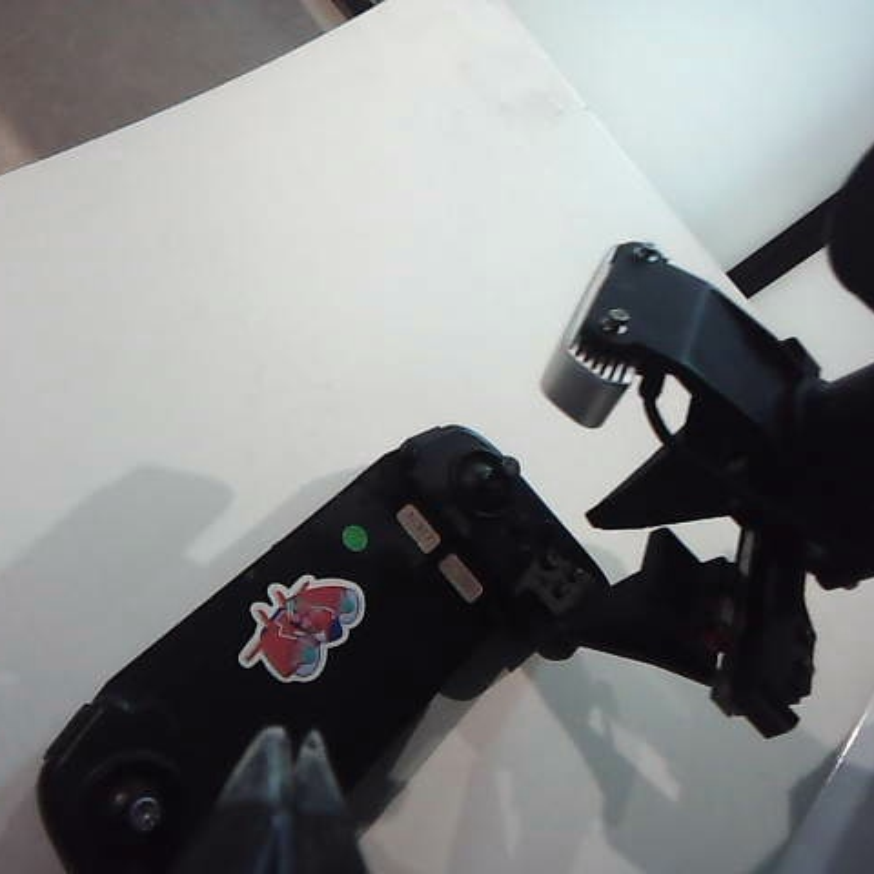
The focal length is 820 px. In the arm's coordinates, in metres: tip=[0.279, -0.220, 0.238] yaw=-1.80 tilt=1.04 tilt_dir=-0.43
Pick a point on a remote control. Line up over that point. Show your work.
Remote control: at (376, 621)
Going straight down, the gripper lands at: (136, 840)
Offset right in the image ≈ 0.075 m
Offset up in the image ≈ 0.075 m
Image right, in the arm's axes = (cos(yaw), sin(yaw)) = (cos(-1.80), sin(-1.80)) = (-0.227, -0.974)
Image up, in the arm's axes = (-sin(yaw), cos(yaw)) = (0.974, -0.227)
Move = offset right · image right + offset up · image up = 0.075 · (-0.227, -0.974) + 0.075 · (0.974, -0.227) = (0.056, -0.090) m
Goal = tip + move = (0.279, -0.220) + (0.056, -0.090) = (0.335, -0.310) m
Length of the move = √(0.056² + (-0.090)²) = 0.106 m
Lined up before the move (within 0.02 m)? 0.106 ≥ 0.02, so no
